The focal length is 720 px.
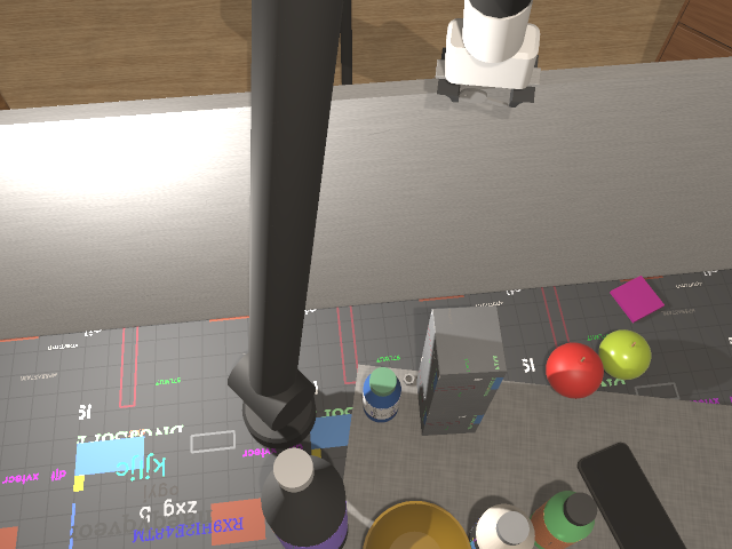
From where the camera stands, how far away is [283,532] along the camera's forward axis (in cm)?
62.9

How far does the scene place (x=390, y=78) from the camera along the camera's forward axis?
6.354 feet

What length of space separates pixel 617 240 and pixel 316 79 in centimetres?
80.4

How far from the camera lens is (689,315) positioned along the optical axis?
0.944m

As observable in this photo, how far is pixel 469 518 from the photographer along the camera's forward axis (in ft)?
2.693

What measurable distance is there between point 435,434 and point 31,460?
0.474 metres

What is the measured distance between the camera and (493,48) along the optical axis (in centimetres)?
55.3

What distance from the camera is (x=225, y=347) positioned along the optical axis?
0.917 m

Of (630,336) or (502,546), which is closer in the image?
(502,546)

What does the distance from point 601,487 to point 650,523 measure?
0.064 meters

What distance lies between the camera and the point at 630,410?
2.893ft

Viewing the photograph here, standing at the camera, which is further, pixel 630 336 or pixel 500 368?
pixel 630 336

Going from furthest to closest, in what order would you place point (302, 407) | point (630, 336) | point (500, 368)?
point (630, 336)
point (302, 407)
point (500, 368)

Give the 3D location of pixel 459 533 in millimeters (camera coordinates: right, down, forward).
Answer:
(102, 283, 786)

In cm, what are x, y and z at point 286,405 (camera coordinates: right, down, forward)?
(-8.2, 13.5, 74.5)

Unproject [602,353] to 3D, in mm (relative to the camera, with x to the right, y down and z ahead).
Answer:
(290, 97, 880)

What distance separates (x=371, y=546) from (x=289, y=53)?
57.0cm

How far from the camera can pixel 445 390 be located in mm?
718

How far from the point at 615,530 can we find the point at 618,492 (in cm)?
4.3

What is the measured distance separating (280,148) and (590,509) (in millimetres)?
474

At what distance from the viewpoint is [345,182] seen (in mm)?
889

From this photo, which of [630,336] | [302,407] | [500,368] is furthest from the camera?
[630,336]
